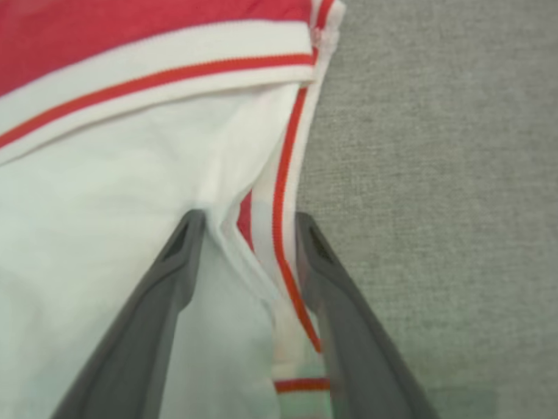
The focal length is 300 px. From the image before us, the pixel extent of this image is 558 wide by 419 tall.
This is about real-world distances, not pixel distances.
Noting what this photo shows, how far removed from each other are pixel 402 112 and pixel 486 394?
94mm

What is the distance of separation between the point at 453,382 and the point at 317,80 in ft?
0.349

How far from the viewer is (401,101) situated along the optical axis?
0.101 m

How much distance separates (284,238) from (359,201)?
0.027 meters

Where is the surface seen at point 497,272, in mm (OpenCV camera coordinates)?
(70, 20, 100)

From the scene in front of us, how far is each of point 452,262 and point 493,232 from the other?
17 millimetres

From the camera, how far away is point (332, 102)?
3.93 inches

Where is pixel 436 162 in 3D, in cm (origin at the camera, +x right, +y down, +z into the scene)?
(5.1, -1.5, 10.1)

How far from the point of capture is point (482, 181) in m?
0.101

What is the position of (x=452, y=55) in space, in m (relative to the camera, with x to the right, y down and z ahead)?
(0.059, -0.053, 0.105)

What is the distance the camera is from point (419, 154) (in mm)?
100

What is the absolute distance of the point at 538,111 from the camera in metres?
0.105

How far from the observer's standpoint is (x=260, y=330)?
3.75 inches

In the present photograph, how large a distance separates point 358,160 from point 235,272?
54mm

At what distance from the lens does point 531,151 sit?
0.104 m

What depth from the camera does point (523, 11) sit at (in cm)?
10.9

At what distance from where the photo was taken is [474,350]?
0.322 ft

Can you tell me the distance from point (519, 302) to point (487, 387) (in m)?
0.029
